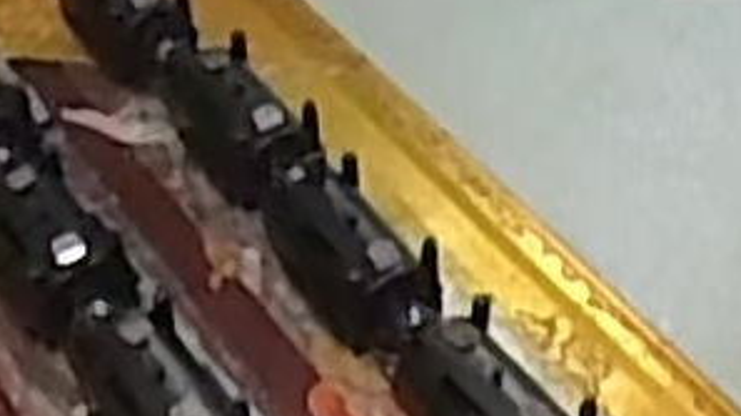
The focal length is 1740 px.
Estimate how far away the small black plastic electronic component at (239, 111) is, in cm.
27.7
